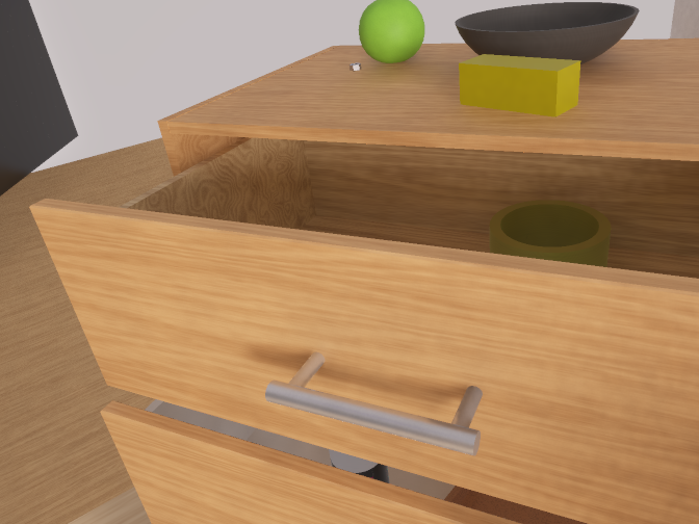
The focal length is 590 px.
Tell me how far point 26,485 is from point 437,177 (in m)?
1.739

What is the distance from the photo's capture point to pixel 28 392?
7.035ft

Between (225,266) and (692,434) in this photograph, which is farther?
(225,266)

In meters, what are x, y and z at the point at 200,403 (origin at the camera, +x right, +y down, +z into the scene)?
(-0.097, 0.093, 0.392)

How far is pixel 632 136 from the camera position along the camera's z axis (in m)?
0.315

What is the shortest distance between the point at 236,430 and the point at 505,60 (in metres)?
0.404

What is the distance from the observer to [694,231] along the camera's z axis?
467 mm

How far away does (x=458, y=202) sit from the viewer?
0.556m

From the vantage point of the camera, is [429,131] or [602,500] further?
[429,131]

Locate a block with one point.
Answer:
[520,83]

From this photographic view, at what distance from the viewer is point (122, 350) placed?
0.402 m

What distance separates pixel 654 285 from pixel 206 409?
0.288 meters

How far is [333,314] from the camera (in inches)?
11.57

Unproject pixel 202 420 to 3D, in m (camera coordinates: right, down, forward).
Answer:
(-0.127, 0.137, 0.518)

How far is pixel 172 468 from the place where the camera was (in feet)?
1.403

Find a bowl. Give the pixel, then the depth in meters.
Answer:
(548, 19), 0.528 meters

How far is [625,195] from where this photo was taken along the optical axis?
479 mm

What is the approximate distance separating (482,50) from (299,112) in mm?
155

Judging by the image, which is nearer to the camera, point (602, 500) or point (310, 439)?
point (602, 500)
